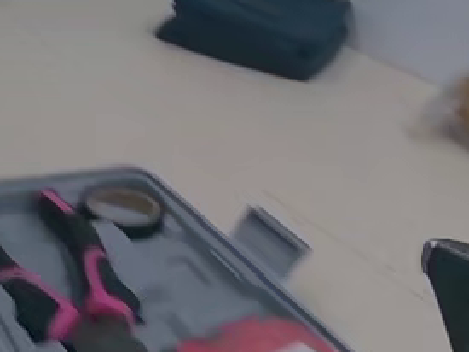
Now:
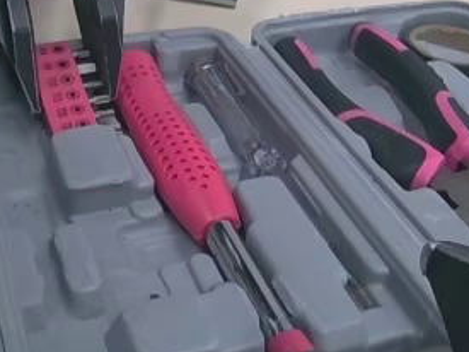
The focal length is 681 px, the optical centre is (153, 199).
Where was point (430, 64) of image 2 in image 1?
[95, 224]
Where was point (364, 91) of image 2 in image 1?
[36, 249]
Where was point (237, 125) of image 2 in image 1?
out of view
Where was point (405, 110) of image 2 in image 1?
[71, 266]
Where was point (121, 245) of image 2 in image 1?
out of view
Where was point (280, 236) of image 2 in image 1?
out of view
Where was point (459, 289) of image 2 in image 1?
on the gripper
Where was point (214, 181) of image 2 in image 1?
out of view
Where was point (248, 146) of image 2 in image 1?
out of view
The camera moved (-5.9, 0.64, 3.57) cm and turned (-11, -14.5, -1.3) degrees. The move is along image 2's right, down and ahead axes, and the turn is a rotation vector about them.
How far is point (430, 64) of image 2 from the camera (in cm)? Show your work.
In image 1: (95, 224)
Lens distortion: small
Without the rotation = (95, 224) rotated by (11, 14.5, 1.3) degrees = (270, 92)
Parallax in x = 270 - 430 = -160 px
Pixels from centre = 270 - 153 = 117 px
Depth = (focal length × move right - pixels from centre × move ahead) / parallax = (681 × (-5.9) - 117 × 3.57) / (-160) = (-4017.9 - 417.69) / (-160) = -4435.59 / (-160) = 27.7 cm
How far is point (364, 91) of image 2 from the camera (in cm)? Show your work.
In image 1: (36, 249)
Lens distortion: small
Without the rotation = (36, 249) rotated by (11, 14.5, 1.3) degrees = (210, 117)
Parallax in x = 210 - 364 = -154 px
Pixels from centre = 210 - 153 = 57 px
Depth = (focal length × move right - pixels from centre × move ahead) / parallax = (681 × (-5.9) - 57 × 3.57) / (-154) = (-4017.9 - 203.49) / (-154) = -4221.39 / (-154) = 27.4 cm
